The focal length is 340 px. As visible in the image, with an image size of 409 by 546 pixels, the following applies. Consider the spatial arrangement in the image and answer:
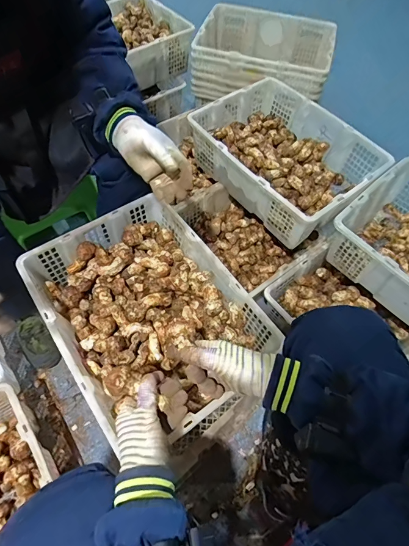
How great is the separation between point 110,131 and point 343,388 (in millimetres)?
557

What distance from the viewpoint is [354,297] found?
3.029ft

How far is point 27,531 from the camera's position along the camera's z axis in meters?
0.38

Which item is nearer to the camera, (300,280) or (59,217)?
(300,280)

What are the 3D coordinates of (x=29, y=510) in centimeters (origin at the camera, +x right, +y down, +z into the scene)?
(-20.5, 27.9, 39.7)

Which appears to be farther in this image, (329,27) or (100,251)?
(329,27)

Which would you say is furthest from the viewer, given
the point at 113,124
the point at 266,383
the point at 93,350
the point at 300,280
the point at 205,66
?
the point at 205,66

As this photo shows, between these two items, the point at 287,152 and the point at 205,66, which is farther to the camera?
the point at 205,66

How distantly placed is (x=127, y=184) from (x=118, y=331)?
1.266 feet

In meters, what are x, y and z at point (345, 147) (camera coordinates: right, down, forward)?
(0.416, -0.371, 1.005)

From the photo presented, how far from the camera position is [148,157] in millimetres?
575

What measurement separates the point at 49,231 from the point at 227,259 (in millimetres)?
623

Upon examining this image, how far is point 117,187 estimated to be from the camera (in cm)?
86.9

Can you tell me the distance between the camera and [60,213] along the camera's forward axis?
1082 mm

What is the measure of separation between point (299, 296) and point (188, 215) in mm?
399

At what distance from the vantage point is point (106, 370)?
63.0cm

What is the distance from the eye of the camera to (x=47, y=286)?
0.75m

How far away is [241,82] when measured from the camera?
1231 millimetres

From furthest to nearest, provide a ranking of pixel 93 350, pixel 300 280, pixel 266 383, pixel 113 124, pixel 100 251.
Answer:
pixel 300 280, pixel 100 251, pixel 93 350, pixel 113 124, pixel 266 383

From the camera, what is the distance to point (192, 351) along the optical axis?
1.570 ft

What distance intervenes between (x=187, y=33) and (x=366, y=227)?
0.97 metres

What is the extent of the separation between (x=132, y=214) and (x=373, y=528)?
2.353 feet

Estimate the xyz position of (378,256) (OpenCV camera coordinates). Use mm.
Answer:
(386, -37, 756)
